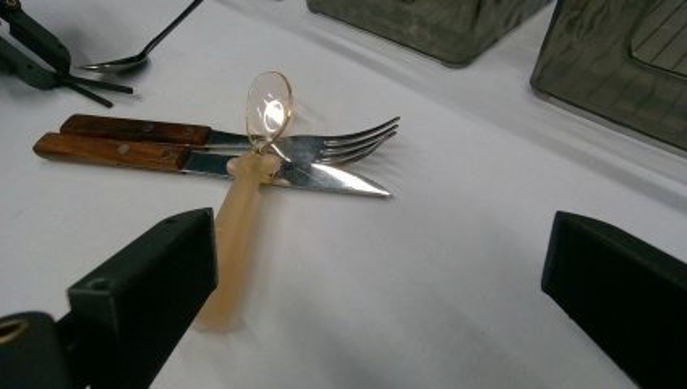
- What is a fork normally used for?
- picking up and eating food
- The amber plastic spoon at x=243, y=187 is how far from the camera?
- Around 15.7 cm.
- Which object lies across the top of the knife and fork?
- the spoon with the pale tan handle
- Say the depth of the wood-handled fork at x=128, y=128.
- That's 19.8 cm.
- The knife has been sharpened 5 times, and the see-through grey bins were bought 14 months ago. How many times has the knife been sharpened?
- The knife has been sharpened 5 times.
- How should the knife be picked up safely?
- by its handle, away from the blade
